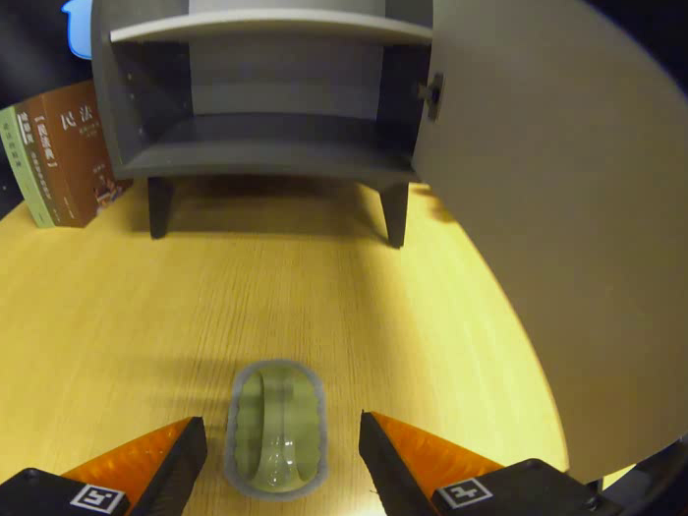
Operator: What's the difference between how far point column 334, row 119 is and how far the grey cabinet seen at column 259, row 156 is from the camera, in cm?
Robot: 17.5cm.
Operator: What's the difference between how far point column 59, row 161 is and how far the wooden table seen at column 89, row 332 is from the camera, in cm?
Robot: 5.8cm.
Operator: How distant is the grey cabinet seen at column 259, row 156 from the wooden table seen at column 89, row 332, in cm?
Robot: 28.4cm.
Operator: Camera distance of point column 360, row 294, in cm?
Robot: 35.1cm.
Operator: camera distance: point column 72, row 271 less than point column 122, row 77?
Robot: No.
Operator: Tell me how far into the scene point column 204, row 274 sits, measured from the camera. In cm, please.
Robot: 34.1cm.
Operator: Please report the distance between the lens and point column 198, row 292. In cm, please.
Robot: 31.8cm.
Operator: Using depth, how far is point column 360, row 294 from point column 334, row 119, in cm?
Robot: 35.1cm.
